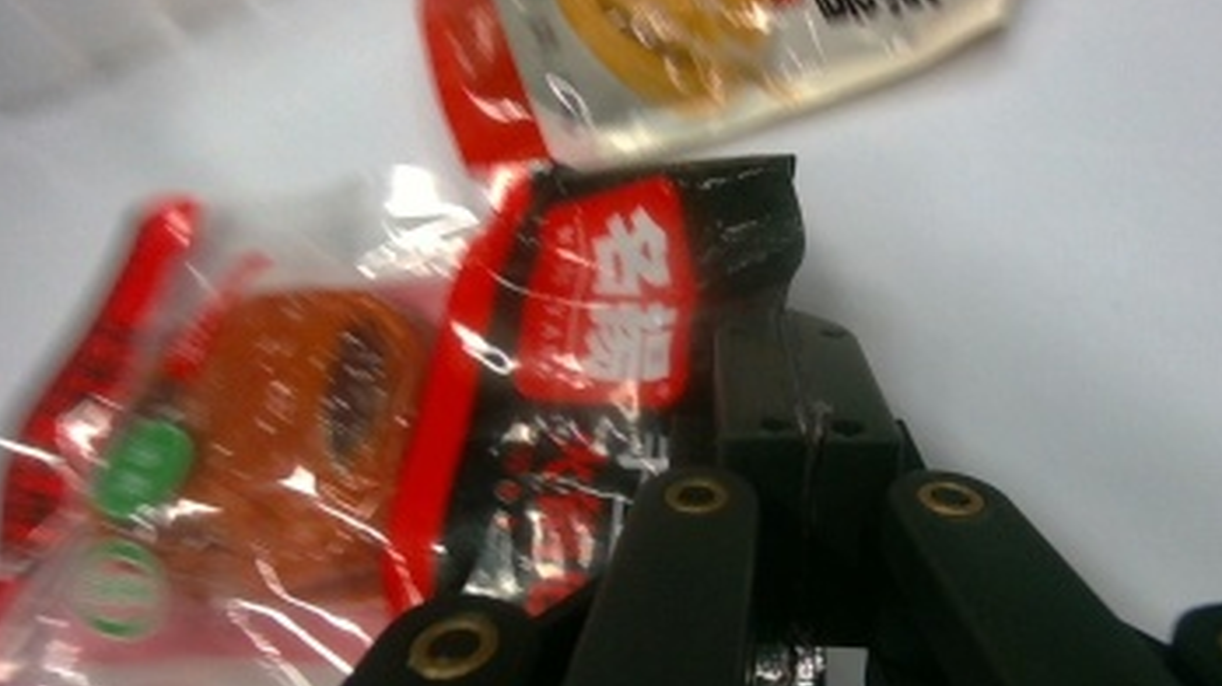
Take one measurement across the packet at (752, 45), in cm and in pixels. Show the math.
True span: about 13.0 cm
Opposite edges: (428, 45), (964, 45)
Span in pixels = 964 - 428 = 536 px
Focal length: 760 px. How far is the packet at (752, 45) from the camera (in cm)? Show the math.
Distance from the camera = focal length * true span / span in pixels = 760 * 13.0 / 536 = 18.4 cm
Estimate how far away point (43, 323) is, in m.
0.174
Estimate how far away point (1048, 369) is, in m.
0.149
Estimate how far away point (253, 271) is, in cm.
15.1
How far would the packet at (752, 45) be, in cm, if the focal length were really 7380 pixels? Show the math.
Distance from the camera = focal length * true span / span in pixels = 7380 * 13.0 / 536 = 179.0 cm
